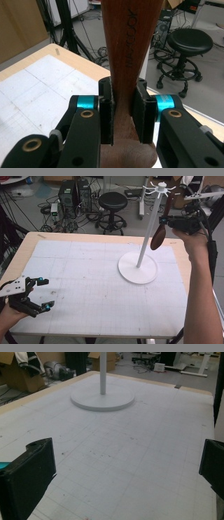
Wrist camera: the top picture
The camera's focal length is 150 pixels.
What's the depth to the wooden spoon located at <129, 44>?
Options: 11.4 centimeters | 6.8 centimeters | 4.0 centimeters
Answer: 6.8 centimeters
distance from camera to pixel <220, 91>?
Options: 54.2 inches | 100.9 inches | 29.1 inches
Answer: 54.2 inches
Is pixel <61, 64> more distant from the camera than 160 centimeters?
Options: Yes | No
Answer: No
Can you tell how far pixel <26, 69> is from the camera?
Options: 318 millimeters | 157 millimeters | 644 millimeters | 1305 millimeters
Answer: 644 millimeters
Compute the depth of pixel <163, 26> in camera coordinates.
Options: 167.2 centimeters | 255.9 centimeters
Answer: 167.2 centimeters
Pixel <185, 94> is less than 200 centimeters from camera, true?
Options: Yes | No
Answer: Yes
